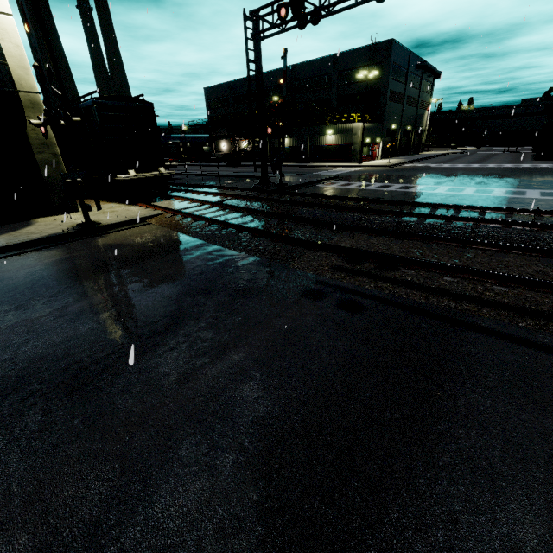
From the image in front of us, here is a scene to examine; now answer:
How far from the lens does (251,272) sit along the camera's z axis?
6.79 metres

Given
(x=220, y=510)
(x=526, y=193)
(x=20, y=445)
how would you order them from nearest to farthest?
(x=220, y=510) → (x=20, y=445) → (x=526, y=193)

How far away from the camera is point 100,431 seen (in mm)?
3057

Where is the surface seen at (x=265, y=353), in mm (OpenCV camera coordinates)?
(-160, 1145, 4094)

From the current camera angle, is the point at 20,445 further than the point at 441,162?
No

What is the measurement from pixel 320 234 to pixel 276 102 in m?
11.8

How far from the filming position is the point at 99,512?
236 cm

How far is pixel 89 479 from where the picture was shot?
2.61m

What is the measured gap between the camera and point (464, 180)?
2008cm

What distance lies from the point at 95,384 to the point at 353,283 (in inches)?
191

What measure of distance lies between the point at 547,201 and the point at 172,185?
23.6 meters

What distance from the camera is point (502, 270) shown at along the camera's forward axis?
591cm

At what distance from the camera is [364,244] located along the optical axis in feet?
26.0

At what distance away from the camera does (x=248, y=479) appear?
255cm

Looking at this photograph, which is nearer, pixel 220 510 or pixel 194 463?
pixel 220 510

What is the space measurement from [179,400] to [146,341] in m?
1.49

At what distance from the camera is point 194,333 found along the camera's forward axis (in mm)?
4609

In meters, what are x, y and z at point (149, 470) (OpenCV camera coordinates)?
(-1.22, 1.87, 2.66)

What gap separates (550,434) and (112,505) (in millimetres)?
4260

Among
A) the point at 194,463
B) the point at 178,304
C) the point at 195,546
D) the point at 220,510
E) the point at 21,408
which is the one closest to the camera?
the point at 195,546

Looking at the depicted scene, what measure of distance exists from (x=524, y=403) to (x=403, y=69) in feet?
177

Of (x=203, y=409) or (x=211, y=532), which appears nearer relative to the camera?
(x=211, y=532)

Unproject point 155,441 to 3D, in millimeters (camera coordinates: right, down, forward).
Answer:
(-1273, 1747, 2920)
